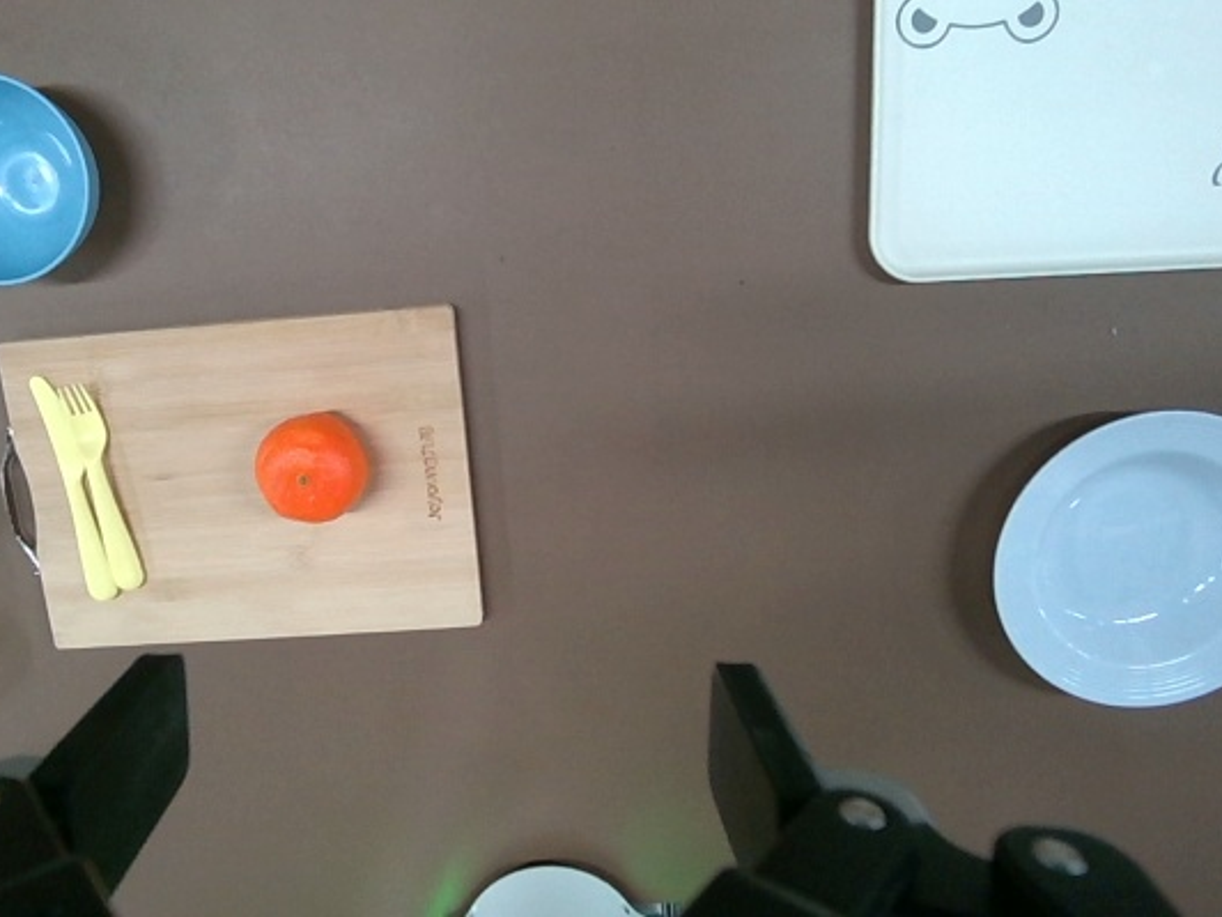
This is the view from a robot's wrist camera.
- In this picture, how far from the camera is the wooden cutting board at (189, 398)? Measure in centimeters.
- 63.5 centimeters
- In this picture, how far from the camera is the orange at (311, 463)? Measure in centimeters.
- 58.2 centimeters
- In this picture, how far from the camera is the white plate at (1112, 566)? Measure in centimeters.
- 64.3 centimeters
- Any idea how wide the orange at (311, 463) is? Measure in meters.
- 0.070 meters
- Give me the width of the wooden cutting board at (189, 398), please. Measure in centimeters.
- 32.4 centimeters
